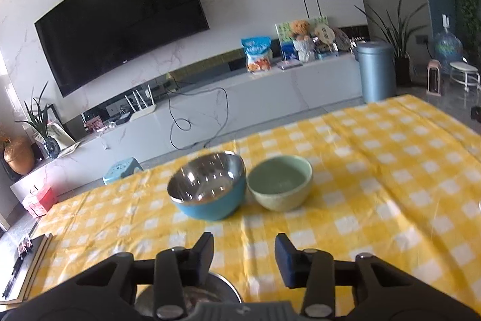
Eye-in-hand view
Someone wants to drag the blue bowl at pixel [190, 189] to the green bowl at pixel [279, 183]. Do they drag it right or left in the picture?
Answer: right
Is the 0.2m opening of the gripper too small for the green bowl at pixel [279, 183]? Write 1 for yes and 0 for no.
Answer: 0
